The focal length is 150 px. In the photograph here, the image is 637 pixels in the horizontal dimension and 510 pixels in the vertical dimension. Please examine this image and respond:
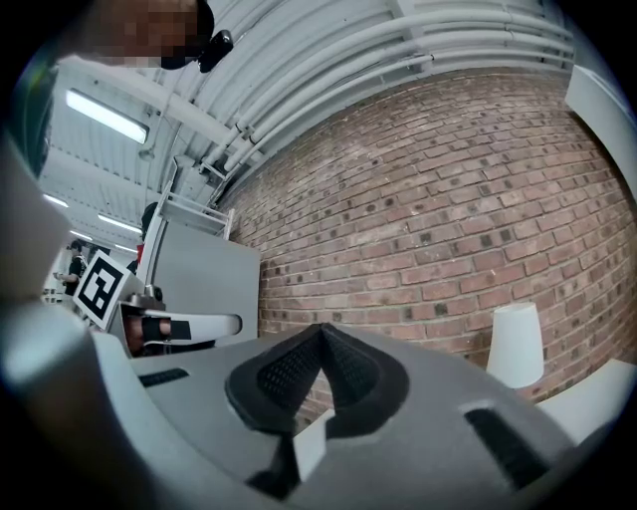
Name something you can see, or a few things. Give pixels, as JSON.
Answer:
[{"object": "shade", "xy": [515, 343]}]

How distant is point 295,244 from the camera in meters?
0.78

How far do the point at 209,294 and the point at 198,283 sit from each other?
6.7 cm

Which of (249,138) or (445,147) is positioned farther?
(249,138)

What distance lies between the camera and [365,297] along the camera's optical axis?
0.52 metres

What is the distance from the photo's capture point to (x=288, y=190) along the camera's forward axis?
959mm

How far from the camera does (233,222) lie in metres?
1.39

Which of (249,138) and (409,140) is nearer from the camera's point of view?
(409,140)

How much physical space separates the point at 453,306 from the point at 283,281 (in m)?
0.73

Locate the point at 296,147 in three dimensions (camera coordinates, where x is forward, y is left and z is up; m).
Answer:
(1.083, 0.198, 0.847)

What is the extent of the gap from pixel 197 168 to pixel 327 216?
1965 mm

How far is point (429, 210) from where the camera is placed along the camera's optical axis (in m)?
0.46

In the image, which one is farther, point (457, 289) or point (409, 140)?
point (409, 140)

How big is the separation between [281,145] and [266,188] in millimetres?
521

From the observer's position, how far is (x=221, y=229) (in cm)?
130.3

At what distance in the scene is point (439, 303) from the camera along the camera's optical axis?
0.38 m

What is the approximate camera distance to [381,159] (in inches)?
24.04

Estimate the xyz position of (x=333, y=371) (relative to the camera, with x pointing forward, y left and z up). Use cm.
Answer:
(8.5, -0.9, -8.1)
